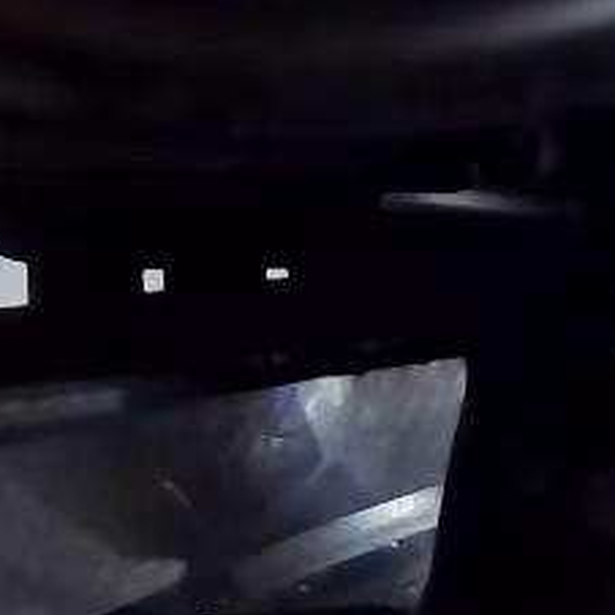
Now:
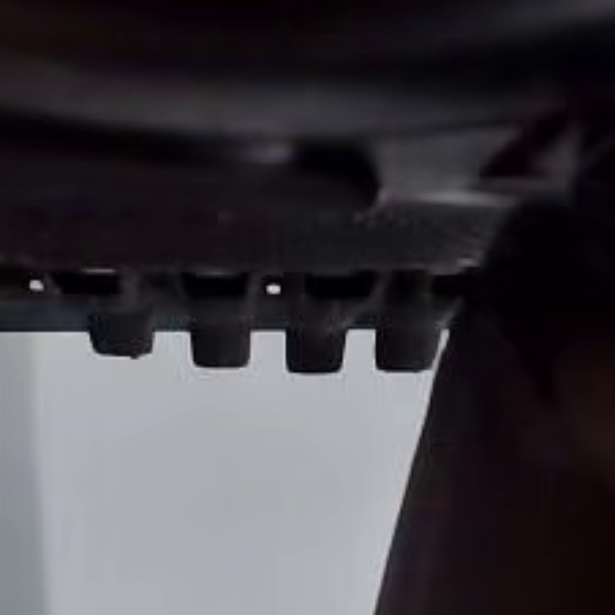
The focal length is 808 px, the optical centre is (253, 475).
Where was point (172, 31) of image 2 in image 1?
on the gripper
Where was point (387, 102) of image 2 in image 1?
on the gripper
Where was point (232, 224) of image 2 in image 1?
on the gripper
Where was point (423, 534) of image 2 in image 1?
on the gripper
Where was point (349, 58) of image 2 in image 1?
on the gripper
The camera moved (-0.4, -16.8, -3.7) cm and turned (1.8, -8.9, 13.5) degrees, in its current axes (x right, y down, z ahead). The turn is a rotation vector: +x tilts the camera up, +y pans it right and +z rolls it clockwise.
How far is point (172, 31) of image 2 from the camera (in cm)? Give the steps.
In image 1: it moves with the camera, so can't triangulate
Depth ≈ 4.3 cm
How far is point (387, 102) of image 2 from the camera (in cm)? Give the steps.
In image 1: it moves with the camera, so can't triangulate
Depth ≈ 4.8 cm
